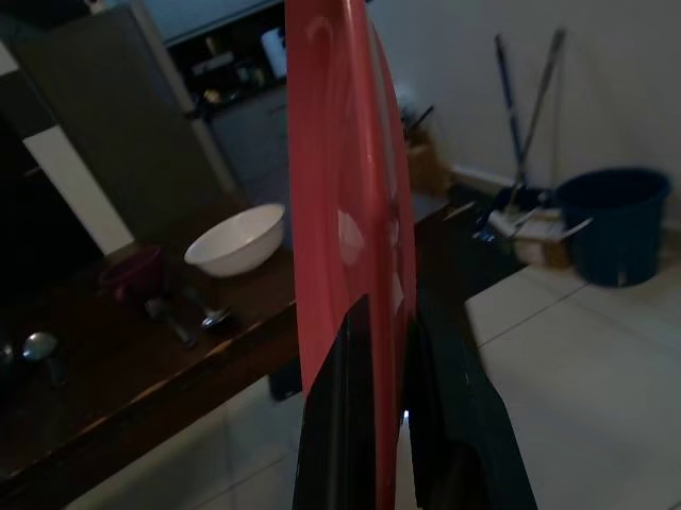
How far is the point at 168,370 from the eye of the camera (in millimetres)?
454

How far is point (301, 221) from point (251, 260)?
1.282ft

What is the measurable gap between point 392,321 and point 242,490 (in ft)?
3.996

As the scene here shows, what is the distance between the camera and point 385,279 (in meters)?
0.071

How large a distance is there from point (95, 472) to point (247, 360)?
18.4 centimetres

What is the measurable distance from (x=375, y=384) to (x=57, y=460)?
472mm

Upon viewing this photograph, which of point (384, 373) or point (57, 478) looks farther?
point (57, 478)

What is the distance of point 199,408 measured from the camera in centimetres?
46.9

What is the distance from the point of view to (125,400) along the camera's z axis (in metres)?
0.438

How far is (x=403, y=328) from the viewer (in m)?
0.080

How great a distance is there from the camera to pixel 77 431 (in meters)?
0.419

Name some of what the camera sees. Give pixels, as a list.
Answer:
- pink plate (347, 202)

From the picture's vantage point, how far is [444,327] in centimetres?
8.5

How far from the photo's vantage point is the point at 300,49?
168 mm

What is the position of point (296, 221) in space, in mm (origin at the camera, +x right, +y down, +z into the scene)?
(-22, -15, 215)

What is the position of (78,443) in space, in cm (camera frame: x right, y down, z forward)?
(-25.4, 18.5, 41.6)

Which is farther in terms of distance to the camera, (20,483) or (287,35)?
(20,483)

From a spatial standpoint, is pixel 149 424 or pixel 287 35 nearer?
pixel 287 35
